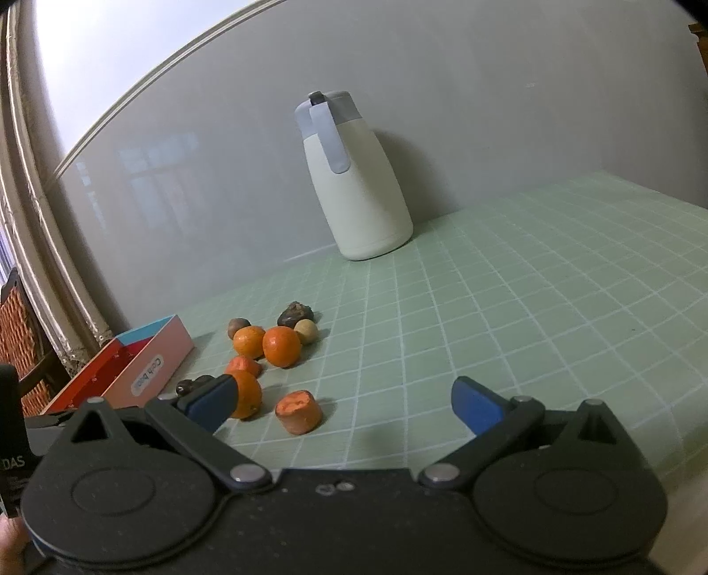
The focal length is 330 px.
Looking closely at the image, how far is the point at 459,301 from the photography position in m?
0.30

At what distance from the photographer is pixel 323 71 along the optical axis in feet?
1.61

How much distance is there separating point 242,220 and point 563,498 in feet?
2.22

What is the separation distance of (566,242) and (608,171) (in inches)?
14.72

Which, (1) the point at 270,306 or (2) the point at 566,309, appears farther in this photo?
(1) the point at 270,306

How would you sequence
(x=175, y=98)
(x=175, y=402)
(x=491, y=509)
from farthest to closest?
(x=175, y=98), (x=175, y=402), (x=491, y=509)

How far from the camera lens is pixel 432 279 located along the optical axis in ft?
1.18

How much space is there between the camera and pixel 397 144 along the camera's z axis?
1.758 feet

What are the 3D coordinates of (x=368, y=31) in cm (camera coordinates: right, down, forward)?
(4.0, -48.7, 44.5)

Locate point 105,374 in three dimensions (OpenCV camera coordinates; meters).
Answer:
(-0.396, 0.120, 0.424)

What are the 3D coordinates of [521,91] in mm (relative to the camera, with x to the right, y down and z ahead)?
(320, -385, 451)

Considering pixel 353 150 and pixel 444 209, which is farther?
pixel 444 209

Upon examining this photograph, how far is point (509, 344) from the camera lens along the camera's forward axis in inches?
8.45

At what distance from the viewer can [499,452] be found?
62 mm

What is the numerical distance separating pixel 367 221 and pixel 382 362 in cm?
27.0

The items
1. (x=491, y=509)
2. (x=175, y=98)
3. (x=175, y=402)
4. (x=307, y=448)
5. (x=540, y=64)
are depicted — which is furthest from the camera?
(x=175, y=98)

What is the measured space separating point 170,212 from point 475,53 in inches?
28.05

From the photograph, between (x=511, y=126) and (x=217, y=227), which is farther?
(x=217, y=227)

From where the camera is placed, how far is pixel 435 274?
37.3 centimetres

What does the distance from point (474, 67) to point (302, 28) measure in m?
0.33

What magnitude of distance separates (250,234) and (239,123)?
23.2cm

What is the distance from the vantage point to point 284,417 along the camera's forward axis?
0.697ft

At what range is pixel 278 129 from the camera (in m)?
0.55
